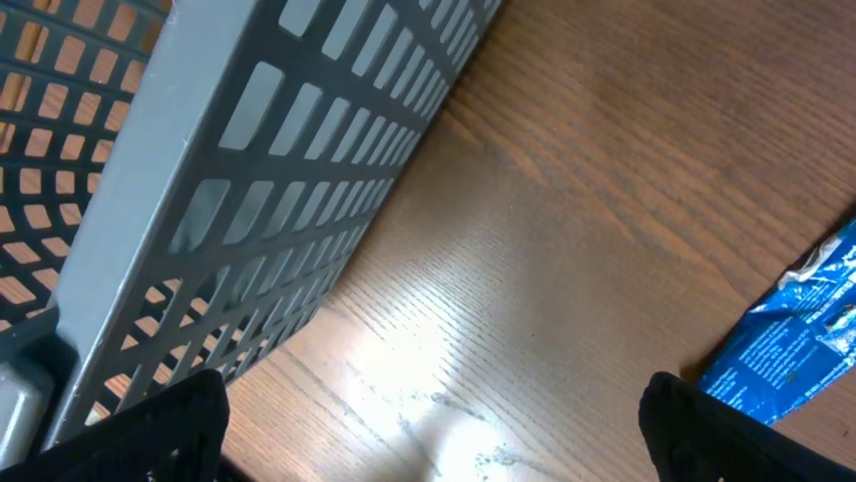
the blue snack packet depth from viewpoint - 0.27m
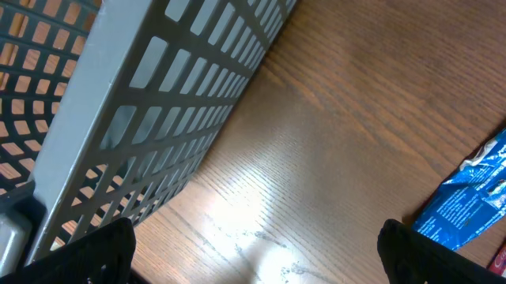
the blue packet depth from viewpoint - 0.27m
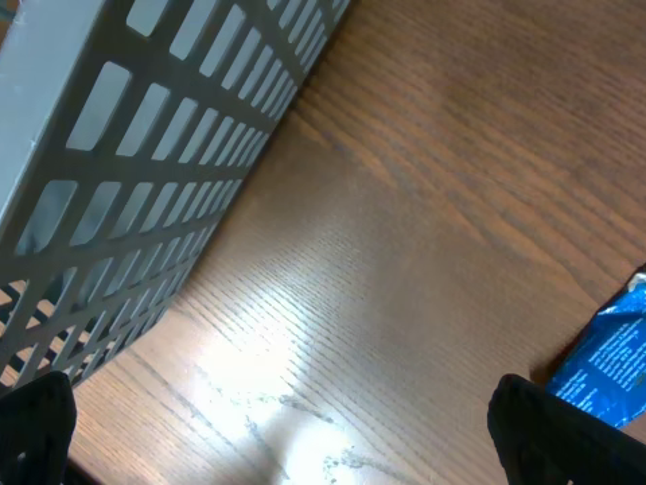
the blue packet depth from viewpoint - 0.28m
